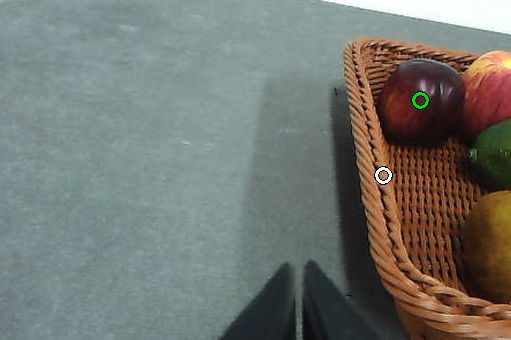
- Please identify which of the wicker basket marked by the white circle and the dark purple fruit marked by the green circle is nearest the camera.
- For the wicker basket marked by the white circle versus the dark purple fruit marked by the green circle, closer to the camera is the wicker basket.
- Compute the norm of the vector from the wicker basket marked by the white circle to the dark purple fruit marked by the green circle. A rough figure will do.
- The segment joining the wicker basket marked by the white circle and the dark purple fruit marked by the green circle has a length of 12 centimeters.
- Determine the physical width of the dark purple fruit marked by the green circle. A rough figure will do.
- Edge to edge, the dark purple fruit marked by the green circle spans 6 centimeters.
